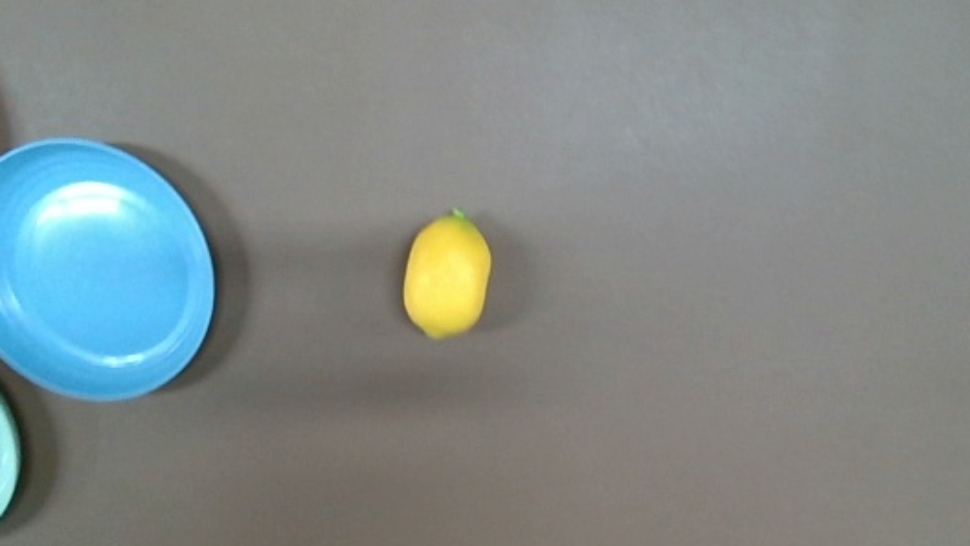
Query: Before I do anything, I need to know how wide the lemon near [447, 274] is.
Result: 2.4 inches
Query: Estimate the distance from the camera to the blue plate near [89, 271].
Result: 21.9 inches
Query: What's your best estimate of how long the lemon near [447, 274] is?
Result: 3.7 inches
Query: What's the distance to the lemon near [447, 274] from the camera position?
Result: 19.4 inches
